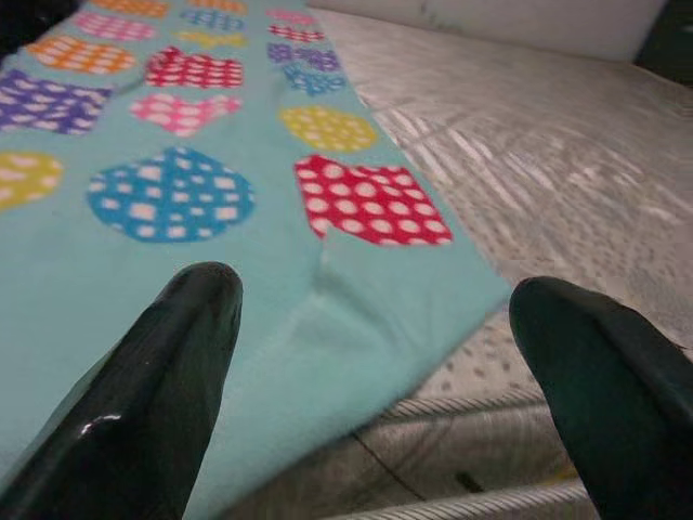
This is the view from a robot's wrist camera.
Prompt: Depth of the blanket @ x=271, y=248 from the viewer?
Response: about 33.9 centimetres

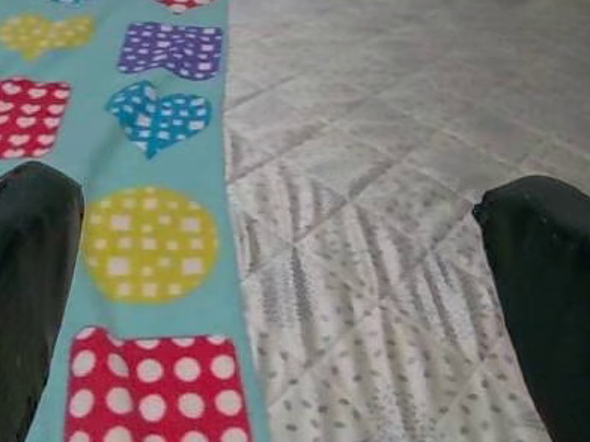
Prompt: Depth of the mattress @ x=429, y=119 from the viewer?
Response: about 78.7 centimetres

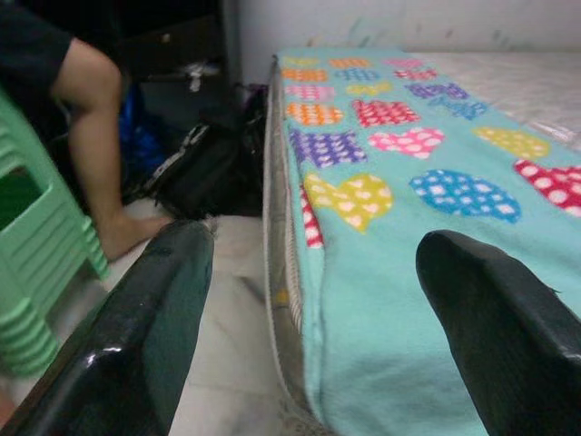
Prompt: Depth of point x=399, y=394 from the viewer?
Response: about 27.0 centimetres

